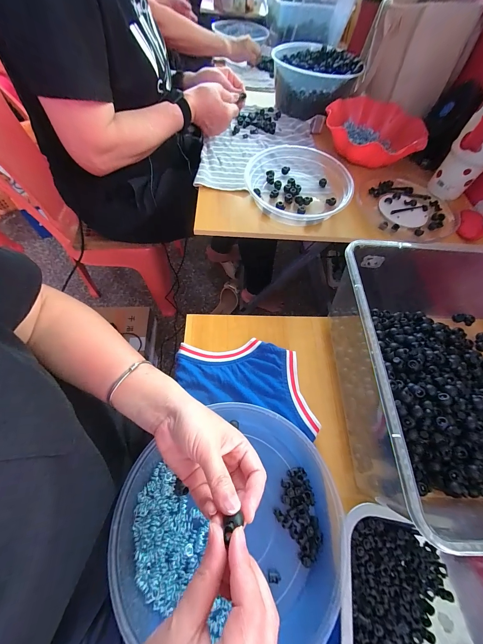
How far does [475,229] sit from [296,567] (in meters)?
0.707

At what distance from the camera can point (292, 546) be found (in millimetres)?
283

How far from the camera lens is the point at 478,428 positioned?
327mm

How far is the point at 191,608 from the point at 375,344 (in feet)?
0.809

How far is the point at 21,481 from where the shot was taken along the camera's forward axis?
158 mm

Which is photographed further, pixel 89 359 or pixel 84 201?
pixel 84 201

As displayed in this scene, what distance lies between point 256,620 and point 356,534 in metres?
0.196

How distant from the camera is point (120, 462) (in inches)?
11.34

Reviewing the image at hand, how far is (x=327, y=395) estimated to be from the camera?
1.258 ft

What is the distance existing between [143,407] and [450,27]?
115.8cm

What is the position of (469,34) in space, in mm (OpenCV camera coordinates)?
(609, -768, 677)

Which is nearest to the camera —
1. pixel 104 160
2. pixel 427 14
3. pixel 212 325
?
pixel 212 325

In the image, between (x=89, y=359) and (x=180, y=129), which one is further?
(x=180, y=129)

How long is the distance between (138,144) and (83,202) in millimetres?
225

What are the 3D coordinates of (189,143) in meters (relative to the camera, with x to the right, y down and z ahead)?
(-0.148, -0.505, 0.718)

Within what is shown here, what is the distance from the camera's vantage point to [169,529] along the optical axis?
0.893 feet

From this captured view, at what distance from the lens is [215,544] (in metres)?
0.176

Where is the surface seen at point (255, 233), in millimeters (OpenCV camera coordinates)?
(26, -165, 472)

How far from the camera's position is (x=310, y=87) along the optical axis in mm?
692

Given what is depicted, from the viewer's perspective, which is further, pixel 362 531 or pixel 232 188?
pixel 232 188

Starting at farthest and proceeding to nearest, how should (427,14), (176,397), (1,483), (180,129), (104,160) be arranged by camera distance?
(427,14) > (180,129) > (104,160) > (176,397) > (1,483)

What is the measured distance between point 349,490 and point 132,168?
0.704m

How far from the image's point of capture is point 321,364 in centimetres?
39.9
